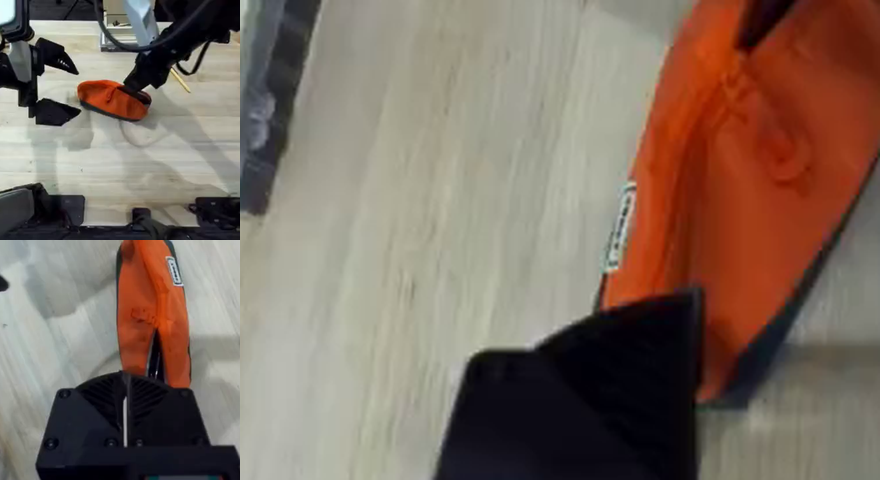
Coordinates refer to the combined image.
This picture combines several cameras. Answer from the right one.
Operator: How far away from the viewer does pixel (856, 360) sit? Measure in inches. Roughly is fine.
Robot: Roughly 14 inches from the viewpoint.
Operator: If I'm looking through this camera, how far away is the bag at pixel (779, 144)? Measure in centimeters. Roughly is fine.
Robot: Its depth is about 30 centimeters.
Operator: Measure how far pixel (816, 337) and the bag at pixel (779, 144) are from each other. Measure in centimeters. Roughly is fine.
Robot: About 10 centimeters, straight-line.
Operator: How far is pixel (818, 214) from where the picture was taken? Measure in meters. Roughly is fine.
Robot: Approximately 0.32 meters.
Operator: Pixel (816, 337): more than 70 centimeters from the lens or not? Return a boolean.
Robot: false
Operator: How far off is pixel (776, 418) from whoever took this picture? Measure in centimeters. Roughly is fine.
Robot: 35 centimeters.
